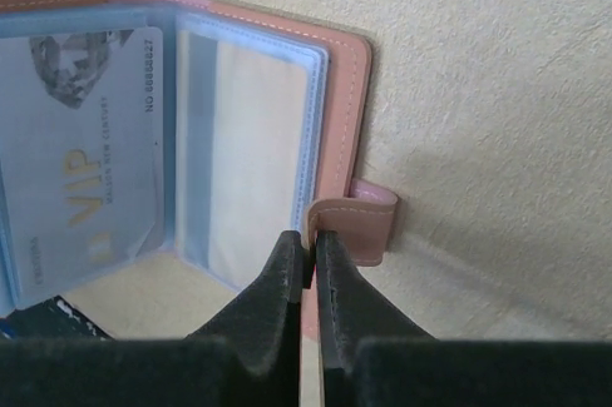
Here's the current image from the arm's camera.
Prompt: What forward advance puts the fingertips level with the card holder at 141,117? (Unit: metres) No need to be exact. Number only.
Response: 0.05

